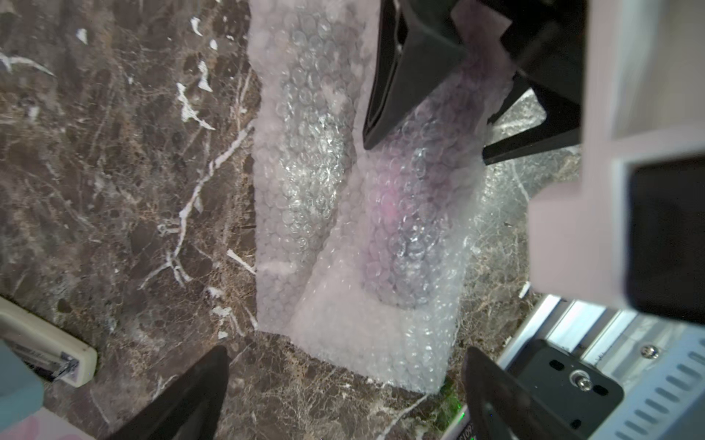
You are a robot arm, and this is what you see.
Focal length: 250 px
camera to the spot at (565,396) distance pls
Around 178 mm.
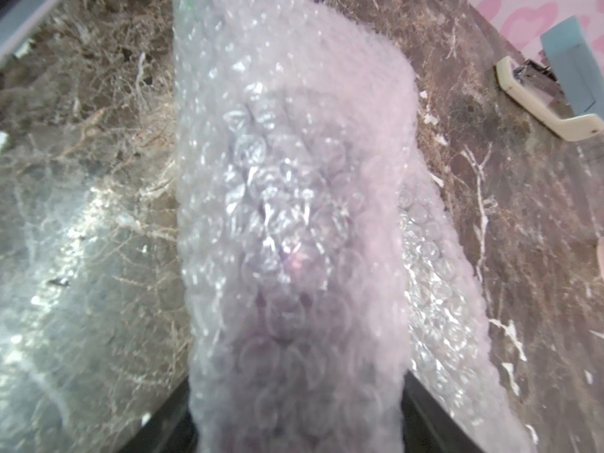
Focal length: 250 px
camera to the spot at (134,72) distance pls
Around 115 mm.
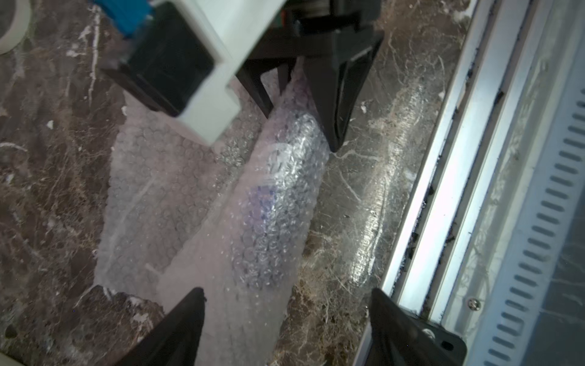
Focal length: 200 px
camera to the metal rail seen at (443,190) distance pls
Around 193 mm.
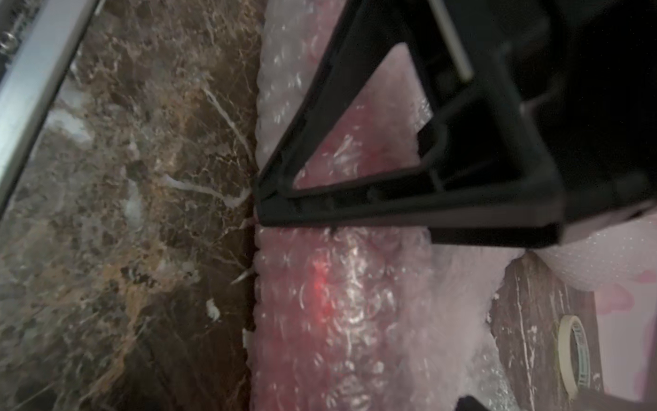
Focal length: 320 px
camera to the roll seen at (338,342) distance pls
Around 94 mm.
